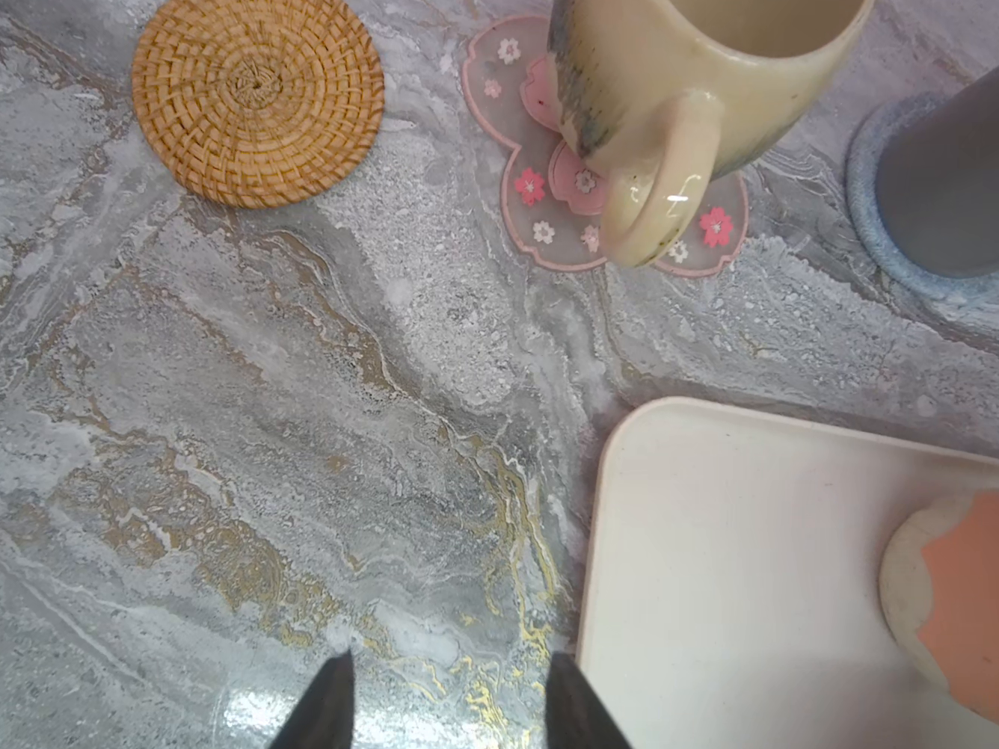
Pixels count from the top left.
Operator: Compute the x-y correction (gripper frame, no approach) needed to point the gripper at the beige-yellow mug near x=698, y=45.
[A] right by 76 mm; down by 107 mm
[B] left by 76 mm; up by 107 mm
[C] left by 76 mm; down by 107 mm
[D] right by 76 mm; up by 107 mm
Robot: [D]
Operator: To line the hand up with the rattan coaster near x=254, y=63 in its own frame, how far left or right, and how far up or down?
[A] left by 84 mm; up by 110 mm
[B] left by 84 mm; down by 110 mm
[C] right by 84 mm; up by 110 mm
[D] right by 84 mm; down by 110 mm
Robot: [A]
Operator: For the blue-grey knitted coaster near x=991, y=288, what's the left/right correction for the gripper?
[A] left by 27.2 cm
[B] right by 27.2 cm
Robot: [B]
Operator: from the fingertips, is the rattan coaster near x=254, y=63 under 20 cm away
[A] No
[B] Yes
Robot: [A]
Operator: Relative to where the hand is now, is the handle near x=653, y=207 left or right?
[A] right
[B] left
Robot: [A]
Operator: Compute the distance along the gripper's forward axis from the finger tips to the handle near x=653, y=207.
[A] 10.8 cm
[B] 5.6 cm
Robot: [A]
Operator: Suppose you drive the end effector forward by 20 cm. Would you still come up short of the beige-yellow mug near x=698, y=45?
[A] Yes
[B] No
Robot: [B]
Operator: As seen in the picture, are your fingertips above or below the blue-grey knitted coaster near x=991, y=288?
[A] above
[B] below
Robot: [B]
